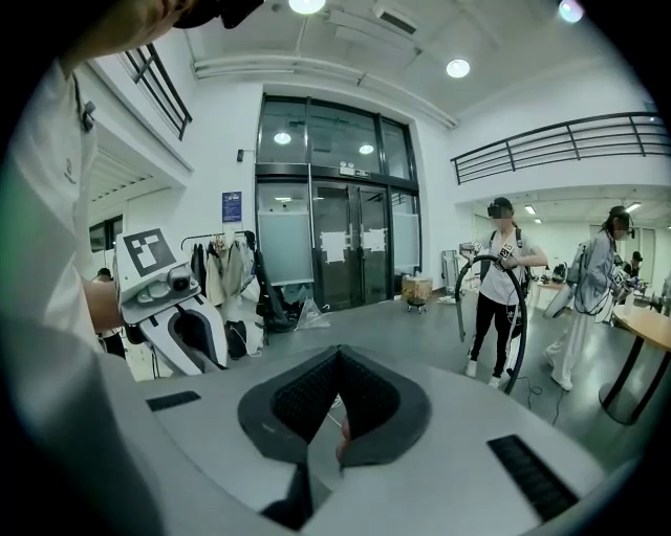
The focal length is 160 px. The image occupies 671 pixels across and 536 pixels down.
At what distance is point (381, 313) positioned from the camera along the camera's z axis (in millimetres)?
2813

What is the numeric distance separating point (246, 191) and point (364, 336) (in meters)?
2.722

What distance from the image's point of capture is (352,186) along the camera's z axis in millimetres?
2883

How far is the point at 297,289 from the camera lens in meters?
2.946

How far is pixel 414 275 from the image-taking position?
3588 mm

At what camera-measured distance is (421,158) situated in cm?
311.2

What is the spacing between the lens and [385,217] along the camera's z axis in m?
3.196

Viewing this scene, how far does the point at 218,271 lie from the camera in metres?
1.764

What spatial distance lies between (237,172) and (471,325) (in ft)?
14.114

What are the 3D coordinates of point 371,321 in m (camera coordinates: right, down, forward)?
(0.548, 0.892, 2.522)

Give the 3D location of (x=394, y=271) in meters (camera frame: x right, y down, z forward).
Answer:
(1.237, 0.078, 3.383)

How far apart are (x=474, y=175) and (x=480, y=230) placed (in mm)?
2226

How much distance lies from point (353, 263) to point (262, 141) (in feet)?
9.394

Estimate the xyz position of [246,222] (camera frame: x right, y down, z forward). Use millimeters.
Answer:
(-1338, -669, 2084)

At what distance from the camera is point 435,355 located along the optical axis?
1523 millimetres

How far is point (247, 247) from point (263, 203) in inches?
38.24

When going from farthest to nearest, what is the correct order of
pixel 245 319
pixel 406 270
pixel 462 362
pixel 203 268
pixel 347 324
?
pixel 406 270 > pixel 347 324 > pixel 245 319 > pixel 203 268 > pixel 462 362

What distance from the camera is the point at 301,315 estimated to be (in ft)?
8.019

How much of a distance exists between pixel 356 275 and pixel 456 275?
109.23 inches

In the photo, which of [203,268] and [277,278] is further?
[277,278]

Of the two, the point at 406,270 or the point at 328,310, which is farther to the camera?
the point at 406,270

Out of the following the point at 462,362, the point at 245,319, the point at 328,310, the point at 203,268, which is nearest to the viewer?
the point at 462,362

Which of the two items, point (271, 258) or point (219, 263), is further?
point (271, 258)
